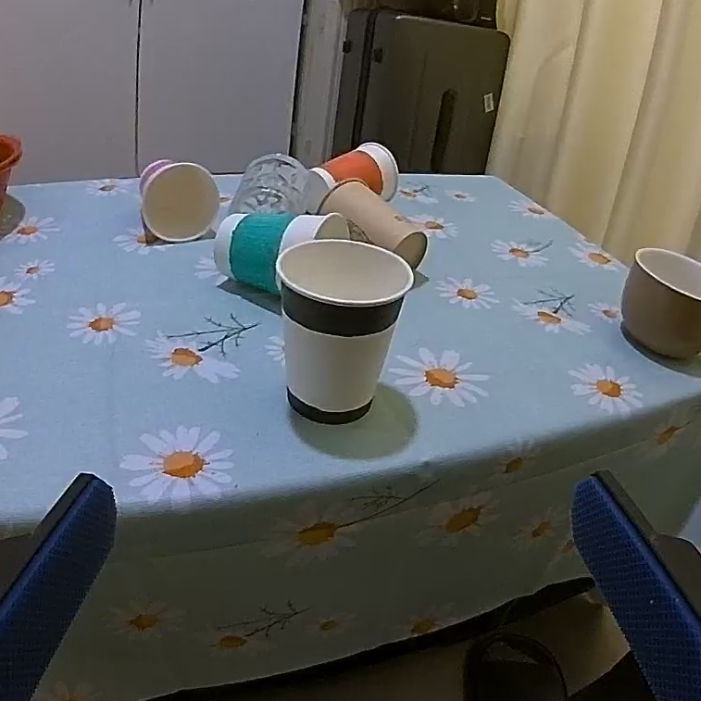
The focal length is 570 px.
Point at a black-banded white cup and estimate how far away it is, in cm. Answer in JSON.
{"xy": [336, 355], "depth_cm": 30.5}
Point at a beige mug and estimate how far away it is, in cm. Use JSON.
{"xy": [676, 300], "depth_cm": 40.7}
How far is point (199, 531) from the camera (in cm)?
27.8
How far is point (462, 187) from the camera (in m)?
0.76
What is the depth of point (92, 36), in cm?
141.3
